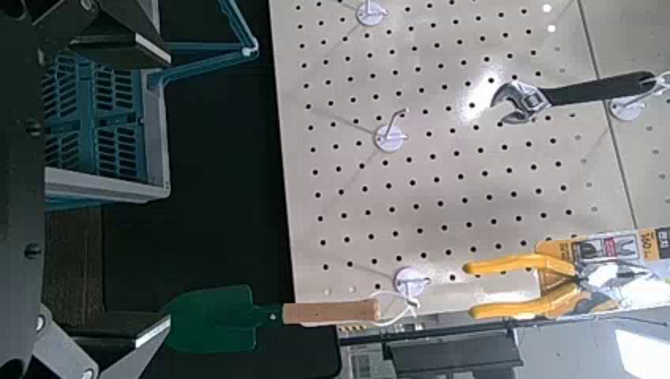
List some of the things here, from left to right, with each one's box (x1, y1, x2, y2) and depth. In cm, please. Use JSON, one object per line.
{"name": "blue plastic basket", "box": [43, 52, 147, 183], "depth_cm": 36.5}
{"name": "beige pegboard", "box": [270, 0, 632, 314], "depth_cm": 41.9}
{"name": "white wall hook", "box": [375, 109, 409, 153], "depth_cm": 42.0}
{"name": "white wall hook", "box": [393, 267, 431, 298], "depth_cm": 39.3}
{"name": "yellow pliers", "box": [463, 254, 582, 319], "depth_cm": 30.5}
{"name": "adjustable wrench", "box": [491, 71, 656, 125], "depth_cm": 32.6}
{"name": "beige pegboard", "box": [583, 0, 670, 227], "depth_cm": 41.8}
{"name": "white wall hook", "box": [608, 71, 670, 122], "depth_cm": 40.3}

